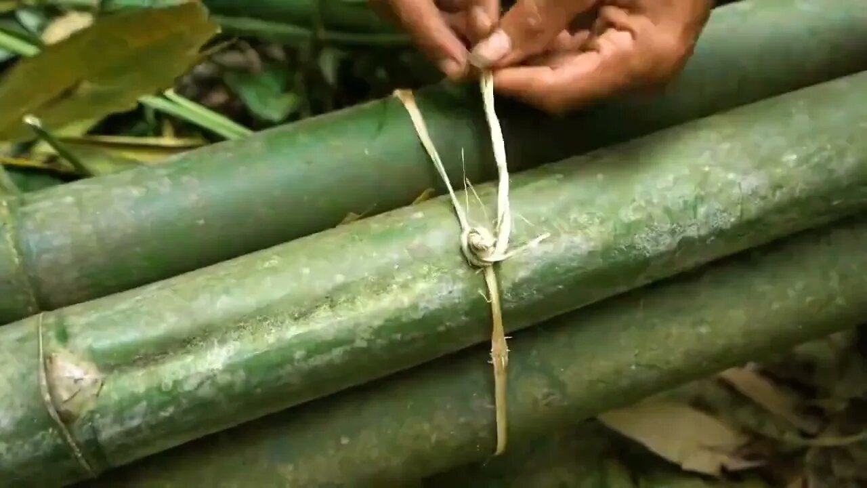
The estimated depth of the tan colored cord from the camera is 83cm.
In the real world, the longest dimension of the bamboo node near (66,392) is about 9cm.
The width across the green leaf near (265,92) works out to 4cm.
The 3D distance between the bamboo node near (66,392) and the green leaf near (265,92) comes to 32cm.
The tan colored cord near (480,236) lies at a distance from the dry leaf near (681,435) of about 32cm.
